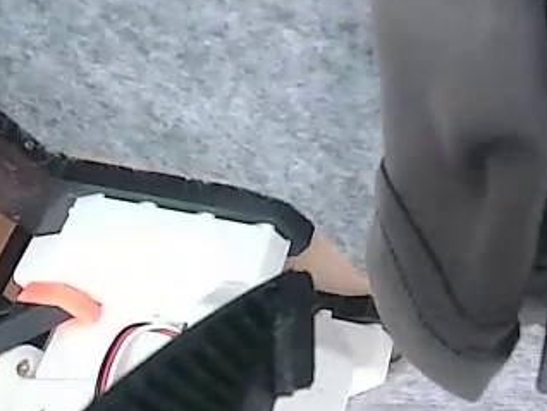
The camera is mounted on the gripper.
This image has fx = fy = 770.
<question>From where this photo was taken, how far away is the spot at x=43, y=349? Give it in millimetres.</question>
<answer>Estimated at 248 mm.</answer>
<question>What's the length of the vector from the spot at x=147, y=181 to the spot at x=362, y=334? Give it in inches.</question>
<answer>Around 3.1 in.</answer>
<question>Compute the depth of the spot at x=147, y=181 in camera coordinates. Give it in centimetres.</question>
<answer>It's roughly 20.0 cm from the lens.</answer>
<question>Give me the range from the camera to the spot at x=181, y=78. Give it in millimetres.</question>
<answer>Roughly 161 mm.</answer>
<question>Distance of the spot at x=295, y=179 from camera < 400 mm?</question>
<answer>Yes.</answer>
